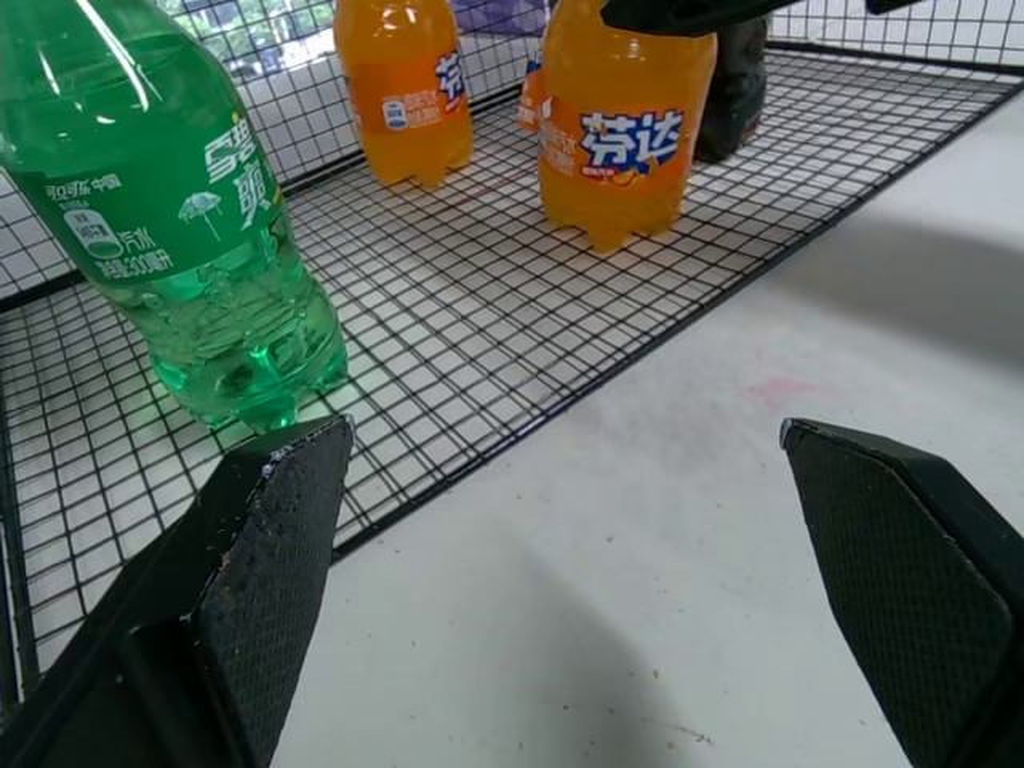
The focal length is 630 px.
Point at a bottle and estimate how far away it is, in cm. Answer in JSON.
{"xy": [130, 144], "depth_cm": 15.3}
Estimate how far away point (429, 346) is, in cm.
24.2
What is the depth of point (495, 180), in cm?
34.7
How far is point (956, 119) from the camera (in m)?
0.30
